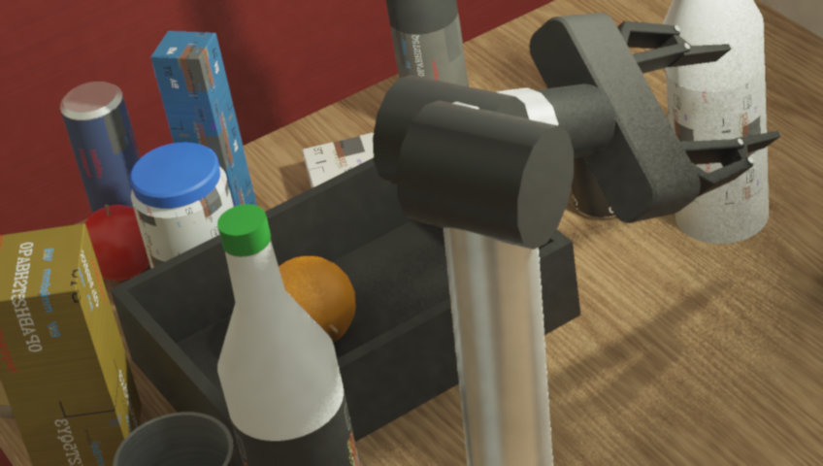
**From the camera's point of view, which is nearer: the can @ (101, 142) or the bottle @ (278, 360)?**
The bottle.

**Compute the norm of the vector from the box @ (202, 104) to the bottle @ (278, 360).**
0.4 m.

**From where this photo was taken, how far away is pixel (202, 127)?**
1.6 m.

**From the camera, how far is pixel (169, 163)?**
1.5 m.

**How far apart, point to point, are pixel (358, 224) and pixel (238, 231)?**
0.4 m.

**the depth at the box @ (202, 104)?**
1.5 m.

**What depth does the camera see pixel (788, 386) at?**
1.4 m.

